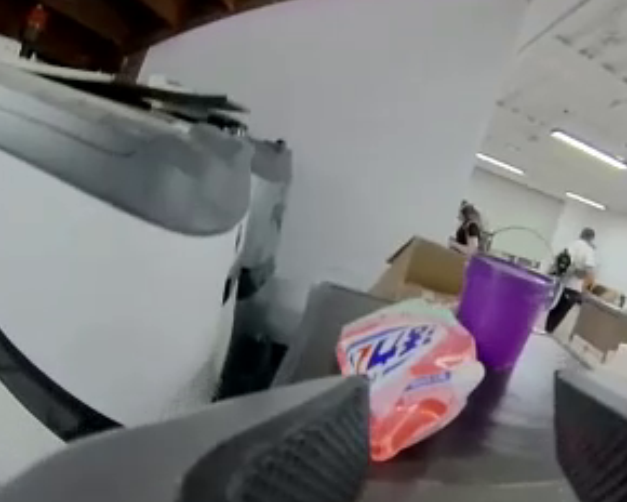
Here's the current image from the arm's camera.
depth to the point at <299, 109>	1.47m.
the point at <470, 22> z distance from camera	1.23m.
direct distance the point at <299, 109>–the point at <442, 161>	0.72m.
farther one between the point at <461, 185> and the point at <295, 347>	The point at <461, 185>.
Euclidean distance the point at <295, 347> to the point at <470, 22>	1.63m.
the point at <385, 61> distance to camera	1.35m.
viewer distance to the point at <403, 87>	1.37m.
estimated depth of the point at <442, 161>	1.45m.
